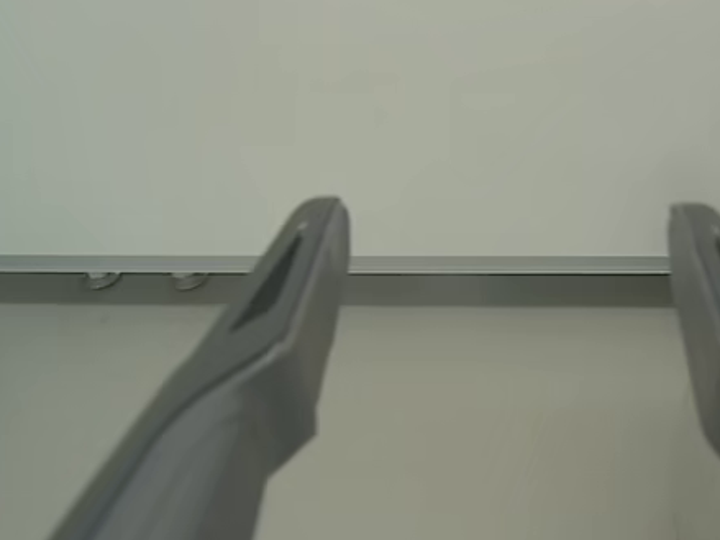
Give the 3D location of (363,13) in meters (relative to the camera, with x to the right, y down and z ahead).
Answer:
(0.003, -0.206, 0.641)

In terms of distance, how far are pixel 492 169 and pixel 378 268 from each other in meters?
0.16

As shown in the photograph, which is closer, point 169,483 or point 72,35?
point 169,483

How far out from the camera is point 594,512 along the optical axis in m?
0.64

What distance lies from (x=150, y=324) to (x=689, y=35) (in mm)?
618

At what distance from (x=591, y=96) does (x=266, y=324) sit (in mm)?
608

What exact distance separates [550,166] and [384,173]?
14.9cm

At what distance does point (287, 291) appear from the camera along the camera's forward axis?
0.10 m

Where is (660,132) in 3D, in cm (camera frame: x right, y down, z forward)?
(25.4, -11.8, 65.6)

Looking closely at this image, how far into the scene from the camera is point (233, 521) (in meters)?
0.08

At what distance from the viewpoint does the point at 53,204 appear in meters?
0.83

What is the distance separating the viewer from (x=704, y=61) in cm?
60.8

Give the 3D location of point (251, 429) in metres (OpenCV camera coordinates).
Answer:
(-0.011, 0.016, 0.085)

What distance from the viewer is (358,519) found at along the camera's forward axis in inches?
26.45

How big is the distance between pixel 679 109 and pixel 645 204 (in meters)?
0.10

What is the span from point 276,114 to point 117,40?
0.14 metres

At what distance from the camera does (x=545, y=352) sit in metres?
0.79

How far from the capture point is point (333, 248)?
0.349 ft

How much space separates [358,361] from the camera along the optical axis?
81.2 centimetres
